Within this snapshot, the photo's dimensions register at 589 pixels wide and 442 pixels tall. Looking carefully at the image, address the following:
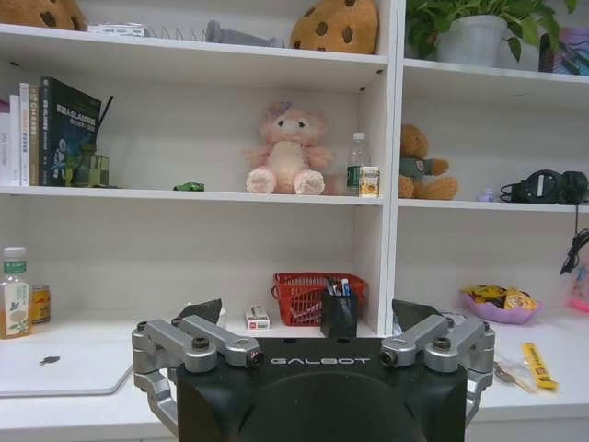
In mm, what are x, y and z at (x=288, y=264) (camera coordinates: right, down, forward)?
(-3, 126, 1112)

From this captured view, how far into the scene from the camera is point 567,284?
123.6 centimetres

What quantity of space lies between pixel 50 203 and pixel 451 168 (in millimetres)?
1223

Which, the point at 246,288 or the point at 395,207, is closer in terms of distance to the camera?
the point at 395,207

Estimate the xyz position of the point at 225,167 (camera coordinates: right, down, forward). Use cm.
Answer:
(-19.2, -16.8, 107.5)

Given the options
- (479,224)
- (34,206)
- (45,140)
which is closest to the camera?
(45,140)

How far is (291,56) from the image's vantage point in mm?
845

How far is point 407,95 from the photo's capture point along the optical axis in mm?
1097

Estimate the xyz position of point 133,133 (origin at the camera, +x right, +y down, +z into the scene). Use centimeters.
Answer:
(-45.0, -26.3, 103.9)

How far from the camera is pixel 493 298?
1.079 meters

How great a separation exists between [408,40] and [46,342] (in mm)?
1204

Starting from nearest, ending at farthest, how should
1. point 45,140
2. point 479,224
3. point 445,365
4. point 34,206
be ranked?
point 445,365
point 45,140
point 34,206
point 479,224

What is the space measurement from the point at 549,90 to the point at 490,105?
173mm

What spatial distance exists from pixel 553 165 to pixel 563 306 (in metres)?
0.488

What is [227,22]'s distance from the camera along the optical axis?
3.456 feet

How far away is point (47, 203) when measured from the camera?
3.345 ft

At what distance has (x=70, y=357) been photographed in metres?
0.693

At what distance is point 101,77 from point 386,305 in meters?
0.997

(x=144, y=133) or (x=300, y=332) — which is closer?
(x=300, y=332)

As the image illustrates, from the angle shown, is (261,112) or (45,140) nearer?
(45,140)

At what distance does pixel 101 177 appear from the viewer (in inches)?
36.06

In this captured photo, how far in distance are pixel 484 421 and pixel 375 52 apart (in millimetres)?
868

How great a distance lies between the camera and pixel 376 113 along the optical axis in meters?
0.948
